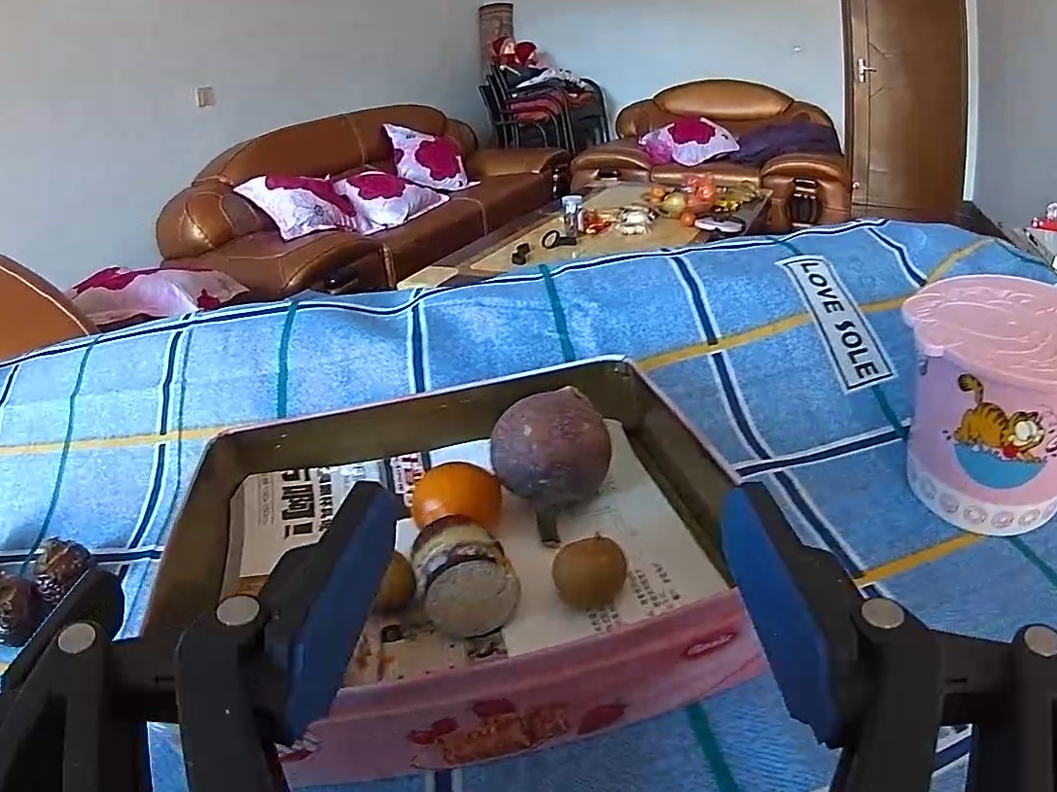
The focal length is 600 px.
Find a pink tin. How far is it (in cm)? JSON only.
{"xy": [1015, 360], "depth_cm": 17.0}
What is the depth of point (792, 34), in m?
3.430
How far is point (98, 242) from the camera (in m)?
1.863
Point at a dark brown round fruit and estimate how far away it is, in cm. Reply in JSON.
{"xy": [550, 447], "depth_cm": 22.5}
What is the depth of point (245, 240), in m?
2.037
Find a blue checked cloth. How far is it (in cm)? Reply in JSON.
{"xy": [713, 776], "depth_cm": 13.1}
